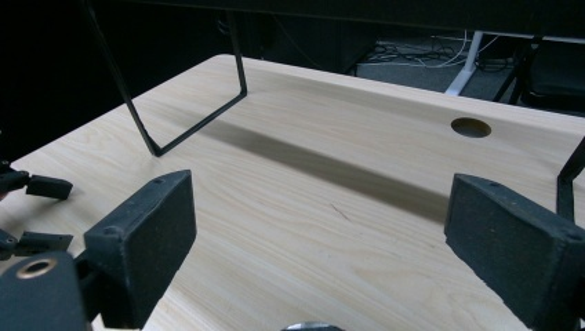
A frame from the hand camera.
deeper of point (421, 48) and point (62, 146) ... Point (421, 48).
point (389, 297) depth from viewpoint ... 24.5 centimeters.
distance from camera to point (26, 215) ... 35.2 centimeters.
straight-line distance point (137, 248) to point (421, 48) ... 246.3 centimeters.
depth of point (15, 163) ... 43.4 centimeters.
depth reading for point (233, 271) ... 27.4 centimeters.
point (137, 248) depth ... 6.4 centimeters.
